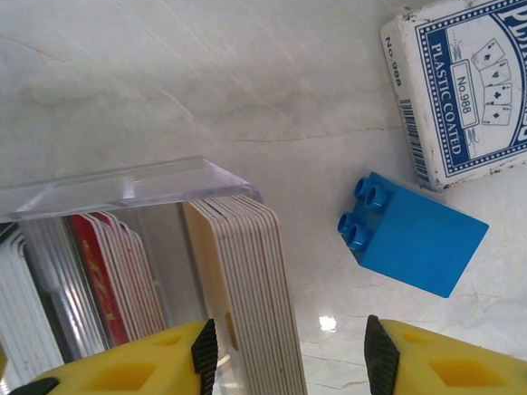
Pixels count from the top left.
Starting at the middle of the photo, does the path to the blue block at (401,235) head towards or away from the right border?
Answer:
towards
With x growing to the right, is centre_x minus the blue block at (401,235)'s x greater than zero?
Answer:
no
